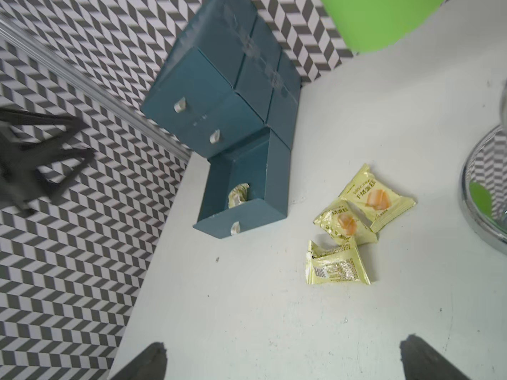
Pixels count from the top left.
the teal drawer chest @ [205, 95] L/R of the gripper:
Left
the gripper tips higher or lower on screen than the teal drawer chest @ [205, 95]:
Lower
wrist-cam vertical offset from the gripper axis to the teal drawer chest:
2.8 in up
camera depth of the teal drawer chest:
15.5 in
